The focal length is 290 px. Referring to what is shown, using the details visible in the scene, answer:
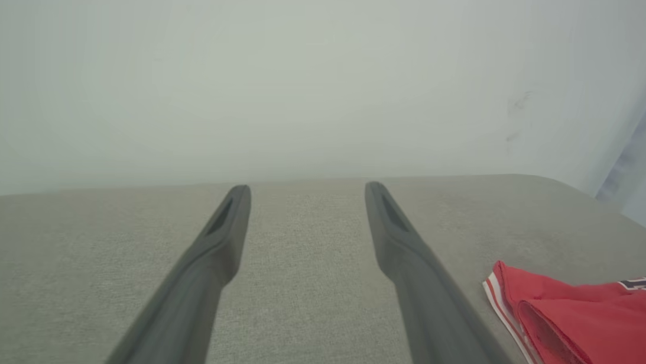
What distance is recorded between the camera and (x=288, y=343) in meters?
0.239

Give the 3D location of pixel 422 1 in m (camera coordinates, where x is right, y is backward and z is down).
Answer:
(0.202, -0.572, -0.368)

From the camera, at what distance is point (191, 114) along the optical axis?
57.3 cm

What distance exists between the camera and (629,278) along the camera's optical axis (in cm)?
34.5

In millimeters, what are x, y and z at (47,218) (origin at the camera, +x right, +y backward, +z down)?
(-344, -352, 46)

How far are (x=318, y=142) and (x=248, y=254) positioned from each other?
0.390 meters

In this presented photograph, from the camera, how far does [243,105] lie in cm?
58.7

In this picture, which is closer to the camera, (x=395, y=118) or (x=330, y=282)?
(x=330, y=282)

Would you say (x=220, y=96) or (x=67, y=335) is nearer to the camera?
(x=67, y=335)

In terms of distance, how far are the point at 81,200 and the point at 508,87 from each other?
90.8cm

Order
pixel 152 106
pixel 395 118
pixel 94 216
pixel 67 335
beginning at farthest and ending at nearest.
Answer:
pixel 395 118 → pixel 152 106 → pixel 94 216 → pixel 67 335

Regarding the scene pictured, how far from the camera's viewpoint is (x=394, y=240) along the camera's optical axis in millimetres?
79

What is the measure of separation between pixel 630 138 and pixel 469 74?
0.703m

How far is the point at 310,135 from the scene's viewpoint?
2.138 ft

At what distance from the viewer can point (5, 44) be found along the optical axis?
0.449 m

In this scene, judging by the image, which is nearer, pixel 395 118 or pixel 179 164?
pixel 179 164

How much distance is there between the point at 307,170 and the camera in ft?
2.271

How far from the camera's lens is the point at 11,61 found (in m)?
0.463

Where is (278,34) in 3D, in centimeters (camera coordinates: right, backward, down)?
(-8.6, -53.8, -28.0)

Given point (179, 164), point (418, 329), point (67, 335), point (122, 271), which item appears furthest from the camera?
point (179, 164)

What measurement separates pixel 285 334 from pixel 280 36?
1.653 ft

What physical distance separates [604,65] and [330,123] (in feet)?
2.574

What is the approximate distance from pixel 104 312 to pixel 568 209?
25.46 inches
